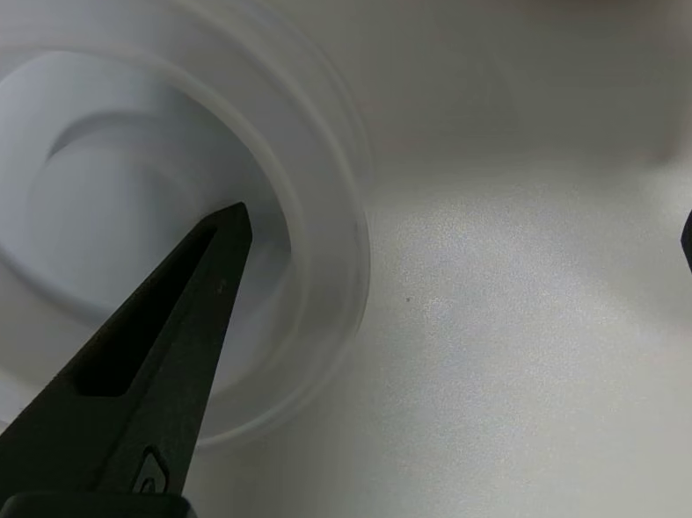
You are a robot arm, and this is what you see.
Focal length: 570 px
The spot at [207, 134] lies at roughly 126 mm from the camera.
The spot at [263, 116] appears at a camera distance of 115 mm.
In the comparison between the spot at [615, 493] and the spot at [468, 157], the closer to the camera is the spot at [468, 157].
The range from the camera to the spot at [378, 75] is 132 mm.
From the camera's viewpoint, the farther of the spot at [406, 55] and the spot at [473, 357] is the spot at [473, 357].
